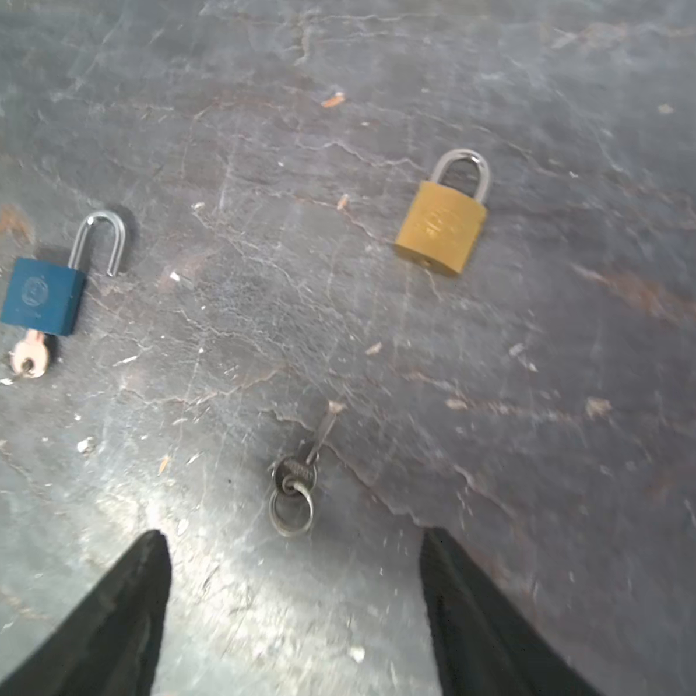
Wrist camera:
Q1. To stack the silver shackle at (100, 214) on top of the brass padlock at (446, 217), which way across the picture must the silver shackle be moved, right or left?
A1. right

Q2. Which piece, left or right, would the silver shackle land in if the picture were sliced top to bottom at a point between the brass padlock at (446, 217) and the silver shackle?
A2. left

